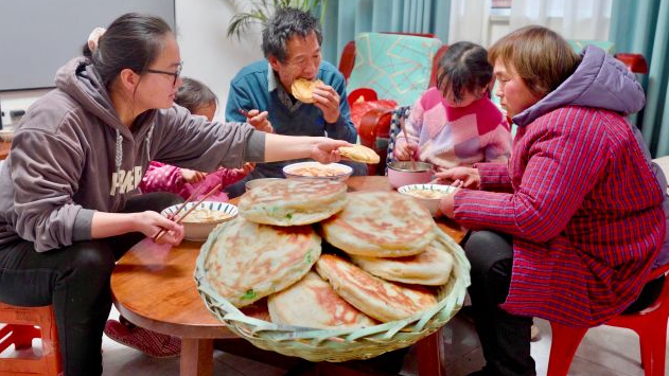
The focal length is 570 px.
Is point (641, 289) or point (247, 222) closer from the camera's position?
point (247, 222)

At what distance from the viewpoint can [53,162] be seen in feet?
4.11

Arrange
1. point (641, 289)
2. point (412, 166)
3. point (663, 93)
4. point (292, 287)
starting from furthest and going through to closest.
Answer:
point (663, 93)
point (412, 166)
point (641, 289)
point (292, 287)

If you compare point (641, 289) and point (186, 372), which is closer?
point (186, 372)

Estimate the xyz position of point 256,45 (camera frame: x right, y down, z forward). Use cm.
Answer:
(-63, -115, 459)

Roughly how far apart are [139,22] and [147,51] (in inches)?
2.8

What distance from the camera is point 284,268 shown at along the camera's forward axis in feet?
2.77

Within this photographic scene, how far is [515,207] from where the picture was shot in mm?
1321

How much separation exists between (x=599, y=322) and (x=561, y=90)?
568 mm

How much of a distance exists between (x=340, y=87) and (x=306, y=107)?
0.69 ft

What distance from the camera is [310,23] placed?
2149mm

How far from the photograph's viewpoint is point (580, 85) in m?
1.31

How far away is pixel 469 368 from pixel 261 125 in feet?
3.52

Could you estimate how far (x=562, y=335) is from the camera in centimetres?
150

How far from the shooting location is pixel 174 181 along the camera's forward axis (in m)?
2.04

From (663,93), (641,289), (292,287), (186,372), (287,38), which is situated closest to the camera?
(292,287)

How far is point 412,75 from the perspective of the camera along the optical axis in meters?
3.61

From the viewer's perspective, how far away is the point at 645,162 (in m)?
1.35

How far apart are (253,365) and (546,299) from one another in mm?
977

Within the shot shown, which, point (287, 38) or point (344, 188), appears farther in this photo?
point (287, 38)

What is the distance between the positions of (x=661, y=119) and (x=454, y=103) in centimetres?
165

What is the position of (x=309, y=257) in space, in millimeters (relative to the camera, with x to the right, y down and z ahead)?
(-38, 106, 862)

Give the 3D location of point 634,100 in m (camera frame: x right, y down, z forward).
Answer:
(0.71, -0.21, 1.36)
